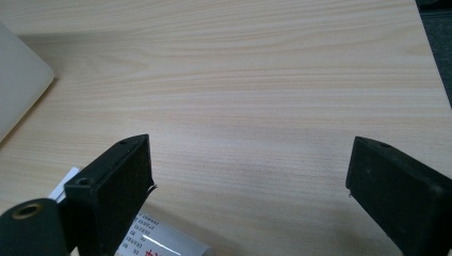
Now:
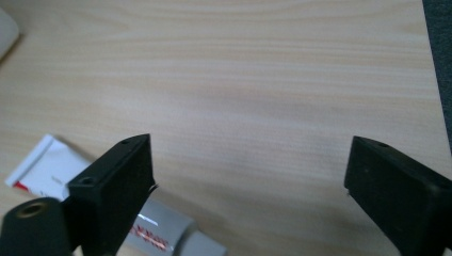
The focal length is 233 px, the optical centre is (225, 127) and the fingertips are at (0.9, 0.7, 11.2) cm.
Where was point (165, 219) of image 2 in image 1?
[180, 245]
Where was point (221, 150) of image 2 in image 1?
[235, 177]
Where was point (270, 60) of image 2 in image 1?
[279, 88]
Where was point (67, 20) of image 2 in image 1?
[94, 64]
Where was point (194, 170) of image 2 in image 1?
[209, 196]
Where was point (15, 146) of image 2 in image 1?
[44, 179]
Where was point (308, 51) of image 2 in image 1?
[315, 78]
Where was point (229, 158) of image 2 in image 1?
[243, 184]
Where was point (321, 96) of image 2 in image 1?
[331, 120]
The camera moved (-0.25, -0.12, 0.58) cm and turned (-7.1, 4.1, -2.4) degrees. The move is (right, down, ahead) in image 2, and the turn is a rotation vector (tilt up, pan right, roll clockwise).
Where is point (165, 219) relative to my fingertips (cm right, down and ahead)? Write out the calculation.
Match in image 1: (180, 245)
Lens distortion: small
Without the rotation = (180, 245) rotated by (7.1, -4.1, 2.4) degrees = (161, 210)
Parallax in y = 210 − 219 = -9 px, too small to triangulate
Depth by eye ≈ 11.3 cm
Right of the camera = (x − centre x) × depth / focal length = (165 − 225) × 11.3 / 233 = -2.9 cm
Down from the camera = (y − centre y) × depth / focal length = (219 − 127) × 11.3 / 233 = 4.5 cm
Offset = (right, down, depth) − fingertips = (-2.9, 4.5, 11.3) − (0.9, 0.7, 11.2) = (-3.8, 3.8, 0.1) cm
Would the fingertips close on that exact spot? no
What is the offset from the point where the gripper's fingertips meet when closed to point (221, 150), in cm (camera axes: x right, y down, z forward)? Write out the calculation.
Match in image 1: (235, 177)
Lens distortion: small
Without the rotation = (235, 177) rotated by (7.1, -4.1, 2.4) degrees = (217, 147)
Parallax in x = 217 − 221 = -4 px, too small to triangulate
Depth by eye ≈ 13.3 cm
Right of the camera = (x − centre x) × depth / focal length = (221 − 225) × 13.3 / 233 = -0.2 cm
Down from the camera = (y − centre y) × depth / focal length = (150 − 127) × 13.3 / 233 = 1.3 cm
Offset = (right, down, depth) − fingertips = (-0.2, 1.3, 13.3) − (0.9, 0.7, 11.2) = (-1.1, 0.6, 2.1) cm
Would the fingertips close on that exact spot? no
